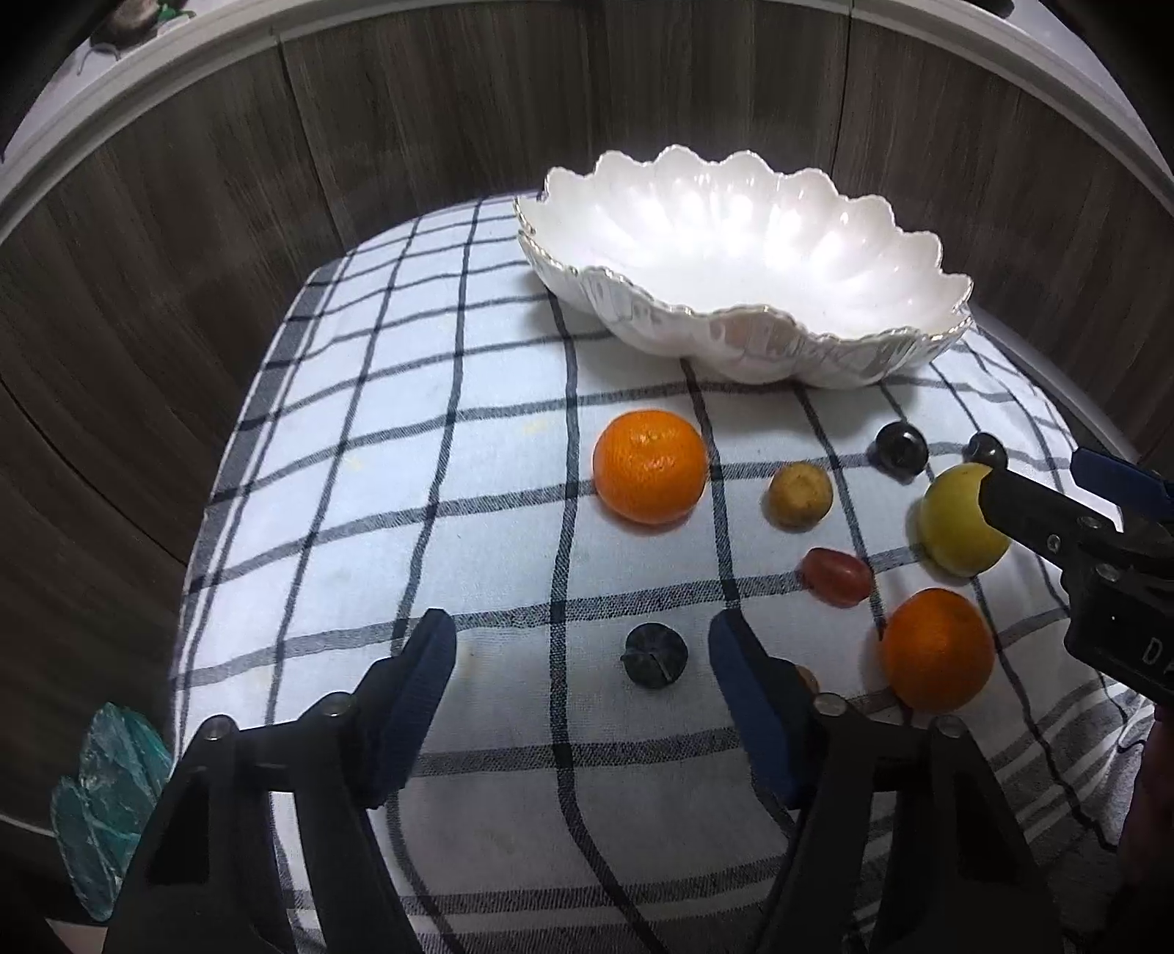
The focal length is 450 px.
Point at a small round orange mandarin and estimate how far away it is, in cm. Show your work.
Position in the image: (650, 461)
Edges: (650, 409), (650, 525)
Apparent span = 525 - 409 = 116 px
Actual span ~ 4.3 cm
Depth = focal length * actual span / apparent span = 450 * 4.3 / 116 = 16.7 cm
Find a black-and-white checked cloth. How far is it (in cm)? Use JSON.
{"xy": [405, 465], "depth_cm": 20.1}
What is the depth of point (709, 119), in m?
0.423
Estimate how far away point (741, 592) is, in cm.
15.6
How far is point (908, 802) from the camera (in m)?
0.050
